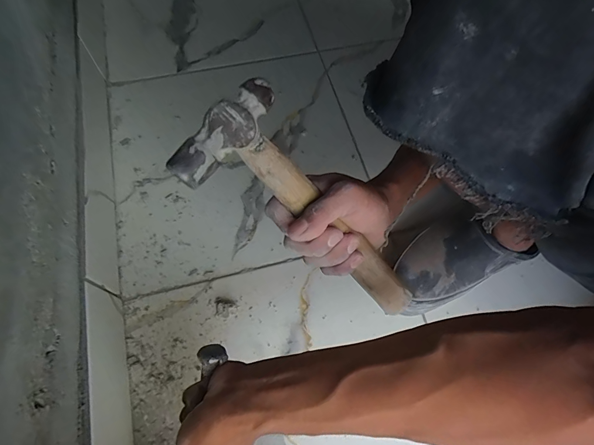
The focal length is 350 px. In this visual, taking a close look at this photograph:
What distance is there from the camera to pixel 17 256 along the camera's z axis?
297mm

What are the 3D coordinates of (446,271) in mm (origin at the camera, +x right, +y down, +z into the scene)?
(194, 63, 444)

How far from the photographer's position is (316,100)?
2.087 ft

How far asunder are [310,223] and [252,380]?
13.0cm

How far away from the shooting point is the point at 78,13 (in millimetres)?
570

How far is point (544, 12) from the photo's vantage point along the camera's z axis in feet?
0.359

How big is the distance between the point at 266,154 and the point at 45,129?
0.922 feet

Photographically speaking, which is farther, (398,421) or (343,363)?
(343,363)

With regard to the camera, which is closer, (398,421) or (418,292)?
(398,421)

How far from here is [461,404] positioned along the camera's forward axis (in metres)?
0.214

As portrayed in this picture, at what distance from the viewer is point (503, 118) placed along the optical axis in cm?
13.7

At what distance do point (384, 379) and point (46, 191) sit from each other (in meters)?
0.363

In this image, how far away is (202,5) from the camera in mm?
788

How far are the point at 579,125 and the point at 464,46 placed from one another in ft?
0.173

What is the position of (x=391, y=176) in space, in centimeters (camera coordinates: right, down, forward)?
(9.3, -4.5, 34.1)

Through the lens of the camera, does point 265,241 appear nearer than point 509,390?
No

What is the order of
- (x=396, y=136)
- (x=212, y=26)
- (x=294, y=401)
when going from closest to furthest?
(x=396, y=136) → (x=294, y=401) → (x=212, y=26)

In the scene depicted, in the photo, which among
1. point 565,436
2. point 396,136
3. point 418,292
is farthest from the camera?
point 418,292

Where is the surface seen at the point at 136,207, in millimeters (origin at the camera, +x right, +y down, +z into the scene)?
(-243, -22, 543)

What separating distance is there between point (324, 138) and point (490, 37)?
0.482m

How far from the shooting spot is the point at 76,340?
353mm

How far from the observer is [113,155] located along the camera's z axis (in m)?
0.585

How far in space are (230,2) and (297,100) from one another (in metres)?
0.464
